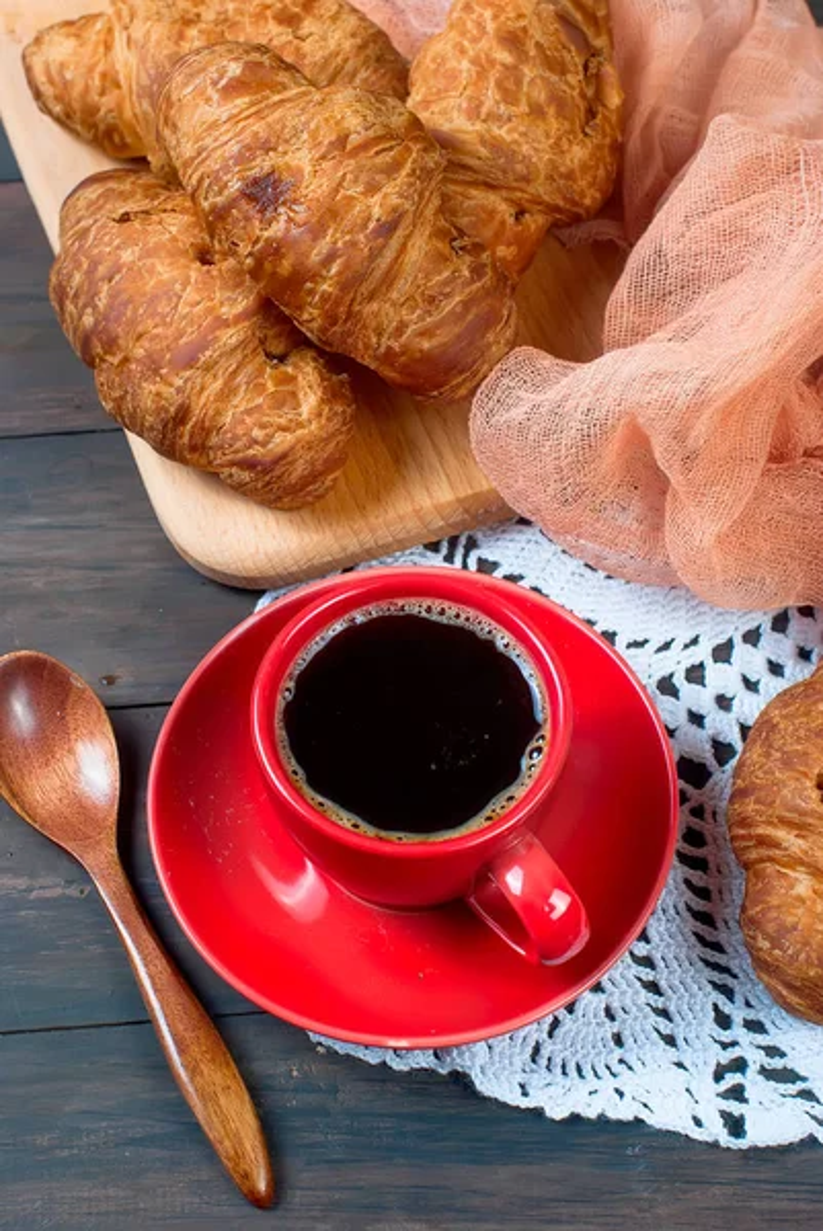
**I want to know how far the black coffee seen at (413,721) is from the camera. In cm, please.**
53.7 centimeters.

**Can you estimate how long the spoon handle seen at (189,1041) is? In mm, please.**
103 millimeters.

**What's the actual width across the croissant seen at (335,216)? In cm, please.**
6.2 centimeters.

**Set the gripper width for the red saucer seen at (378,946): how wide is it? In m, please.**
0.138 meters.

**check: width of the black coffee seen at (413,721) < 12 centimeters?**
Yes.

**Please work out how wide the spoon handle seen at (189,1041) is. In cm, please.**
1.5 centimeters.

